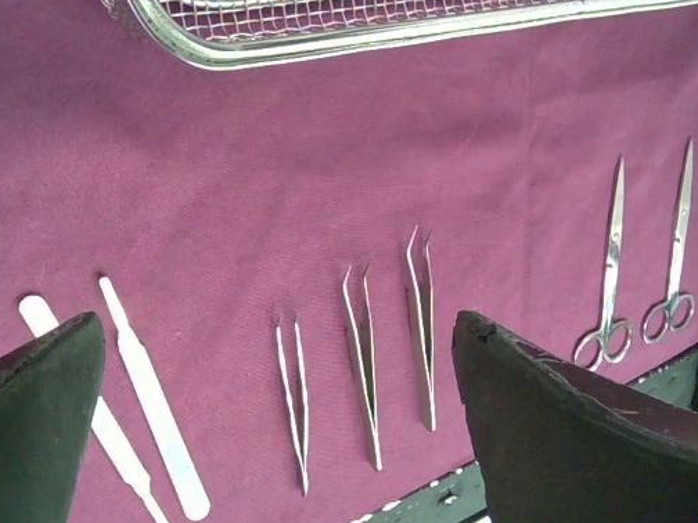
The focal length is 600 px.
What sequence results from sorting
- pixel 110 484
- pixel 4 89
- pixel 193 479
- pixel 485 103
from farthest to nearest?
pixel 485 103
pixel 193 479
pixel 110 484
pixel 4 89

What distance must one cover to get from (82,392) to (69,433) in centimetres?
1.1

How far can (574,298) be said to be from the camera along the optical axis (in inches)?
14.46

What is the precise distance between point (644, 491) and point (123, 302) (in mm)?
190

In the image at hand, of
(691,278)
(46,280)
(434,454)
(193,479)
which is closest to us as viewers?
(46,280)

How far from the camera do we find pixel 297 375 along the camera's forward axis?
27.4 centimetres

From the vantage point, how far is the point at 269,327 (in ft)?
0.852

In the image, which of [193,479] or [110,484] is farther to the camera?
[193,479]

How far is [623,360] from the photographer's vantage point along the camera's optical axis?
41.6 cm

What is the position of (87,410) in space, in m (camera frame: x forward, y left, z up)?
(0.132, 0.060, -0.034)

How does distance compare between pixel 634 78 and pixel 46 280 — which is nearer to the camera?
pixel 46 280

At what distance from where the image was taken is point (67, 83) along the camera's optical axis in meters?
0.189

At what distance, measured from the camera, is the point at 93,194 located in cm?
20.4

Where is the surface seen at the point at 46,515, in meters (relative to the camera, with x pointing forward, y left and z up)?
(0.108, 0.058, -0.049)

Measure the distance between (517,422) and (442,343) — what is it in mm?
207

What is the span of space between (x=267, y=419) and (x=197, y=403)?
37 mm

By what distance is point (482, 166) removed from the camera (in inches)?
11.74

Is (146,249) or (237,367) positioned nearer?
(146,249)

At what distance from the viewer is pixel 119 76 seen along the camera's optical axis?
0.198 metres

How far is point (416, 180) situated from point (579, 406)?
0.197m

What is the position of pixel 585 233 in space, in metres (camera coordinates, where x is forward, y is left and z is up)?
(0.355, -0.133, 0.016)

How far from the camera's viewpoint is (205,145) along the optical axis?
0.727ft

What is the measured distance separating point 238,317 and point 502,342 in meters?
0.149
